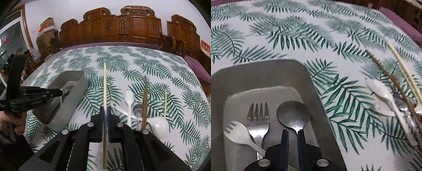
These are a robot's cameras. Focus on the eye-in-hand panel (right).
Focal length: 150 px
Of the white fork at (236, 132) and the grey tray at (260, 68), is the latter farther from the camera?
yes

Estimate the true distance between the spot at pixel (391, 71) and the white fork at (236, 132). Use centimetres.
33.9 centimetres

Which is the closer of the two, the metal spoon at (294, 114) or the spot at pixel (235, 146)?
the spot at pixel (235, 146)

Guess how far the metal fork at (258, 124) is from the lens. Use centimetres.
17.1 centimetres

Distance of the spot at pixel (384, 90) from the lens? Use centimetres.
25.1 centimetres

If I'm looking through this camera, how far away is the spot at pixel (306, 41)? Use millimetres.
321 millimetres

